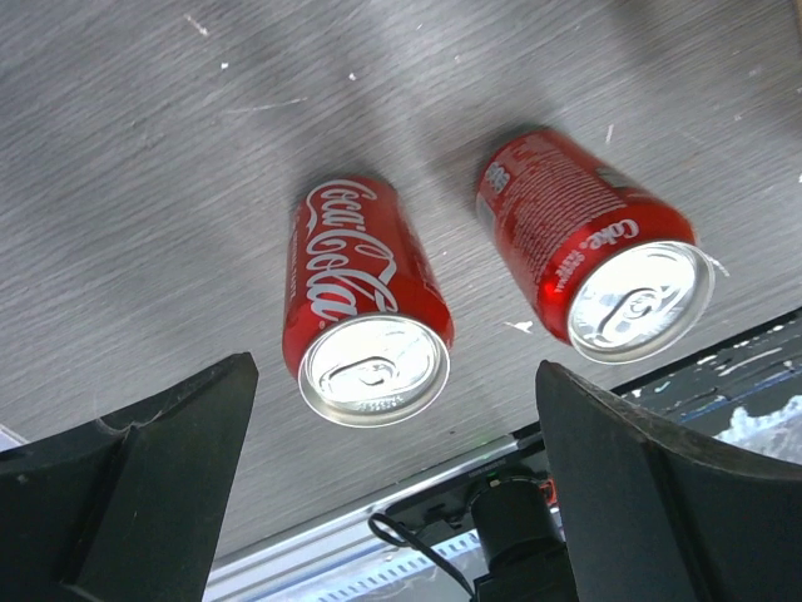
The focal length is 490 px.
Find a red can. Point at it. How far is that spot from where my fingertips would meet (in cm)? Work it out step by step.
Where the fingertips would meet: at (393, 359), depth ≈ 14.9 cm
Red can: at (369, 326), depth ≈ 16.1 cm
Ahead = object depth - fingertip depth = 16.1 - 14.9 = 1.2 cm
Right of the fingertips ≈ -0.8 cm
Down from the fingertips ≈ -0.9 cm
Straight-line distance = √(ahead² + right² + down²) = √(1.2² + (-0.8)² + (-0.9)²) = 1.7 cm
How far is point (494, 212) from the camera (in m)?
0.230
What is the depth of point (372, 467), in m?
0.388
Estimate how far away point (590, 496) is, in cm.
10.2
